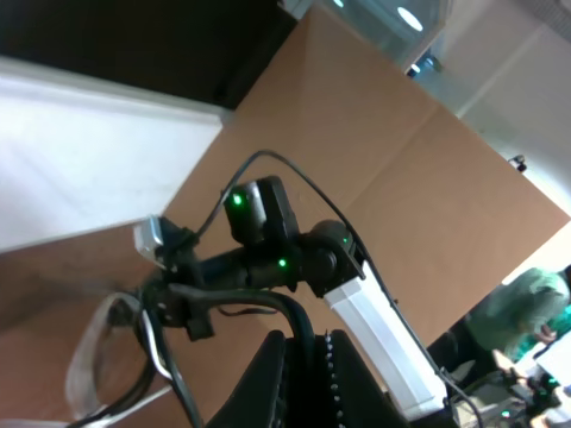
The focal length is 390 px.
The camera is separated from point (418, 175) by 0.935 m.
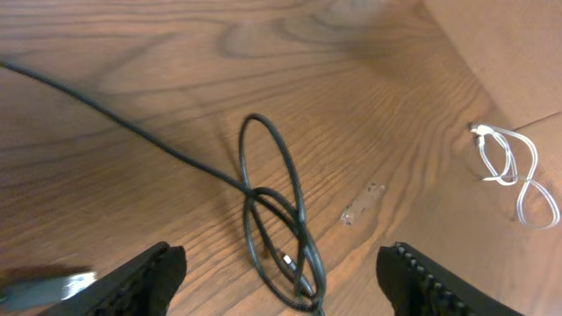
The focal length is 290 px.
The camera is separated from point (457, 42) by 0.619 m.
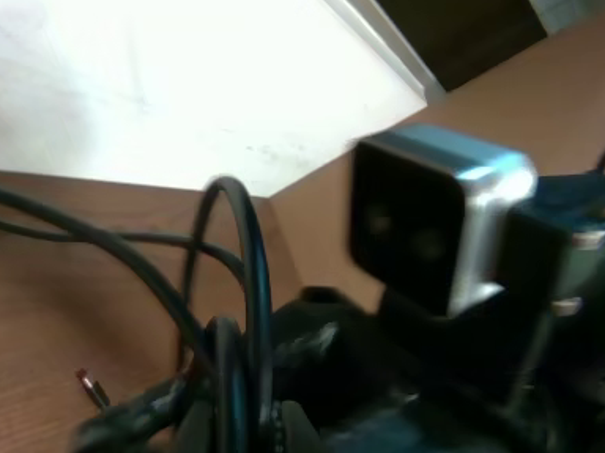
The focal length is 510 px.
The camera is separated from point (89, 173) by 0.609 m.
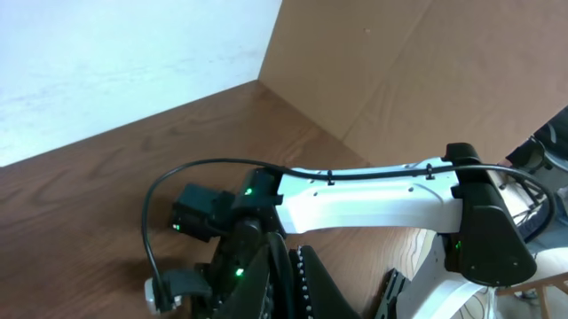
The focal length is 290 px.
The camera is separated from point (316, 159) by 0.921 m.
